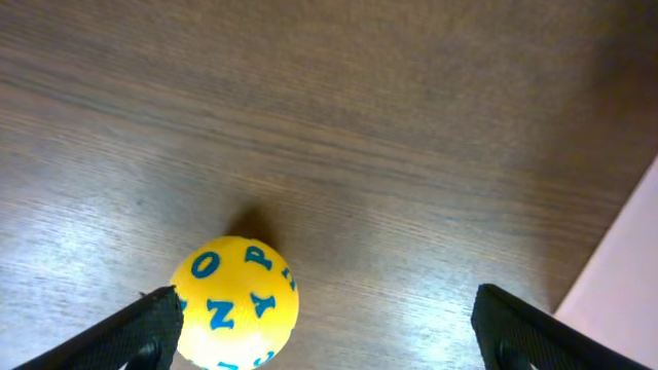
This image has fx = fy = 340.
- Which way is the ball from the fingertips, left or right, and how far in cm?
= left: 4.3
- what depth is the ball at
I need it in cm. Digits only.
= 14.8
